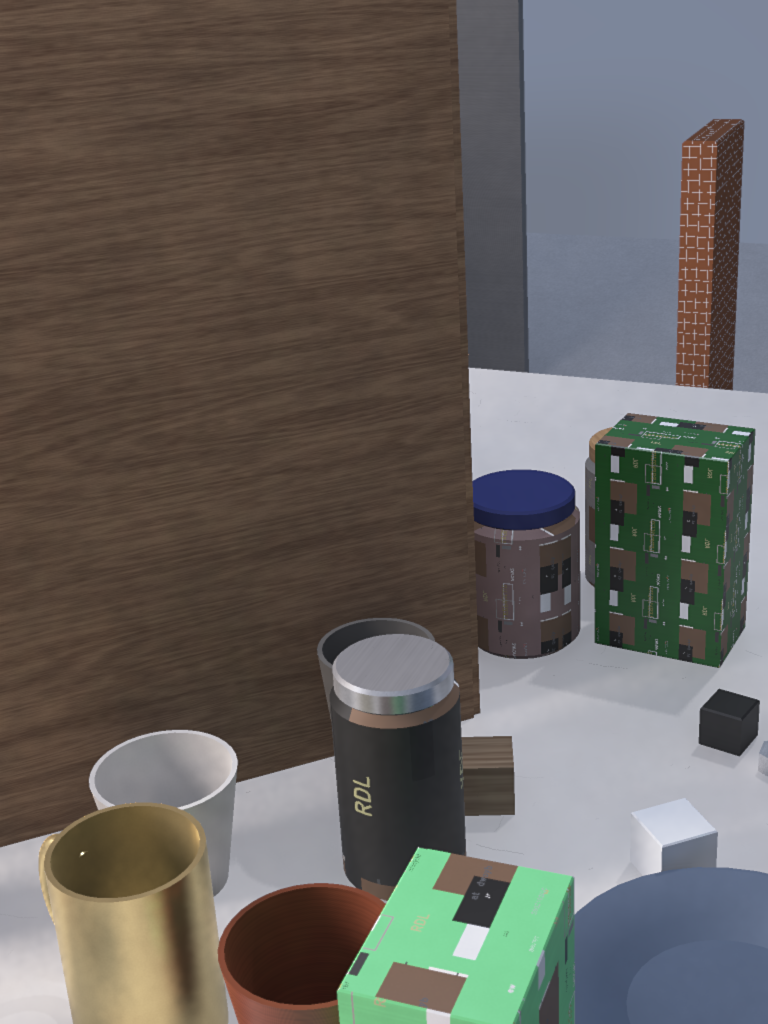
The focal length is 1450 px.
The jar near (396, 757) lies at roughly 784 mm from the camera.
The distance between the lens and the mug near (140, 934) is 681 mm.
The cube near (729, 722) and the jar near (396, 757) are 266 mm apart.
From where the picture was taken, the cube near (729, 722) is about 938 mm away.
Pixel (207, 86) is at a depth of 780 mm.
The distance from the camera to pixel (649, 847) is 823 mm.
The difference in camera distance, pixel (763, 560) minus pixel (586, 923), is 423 mm.
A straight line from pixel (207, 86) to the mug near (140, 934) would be 439 mm long.
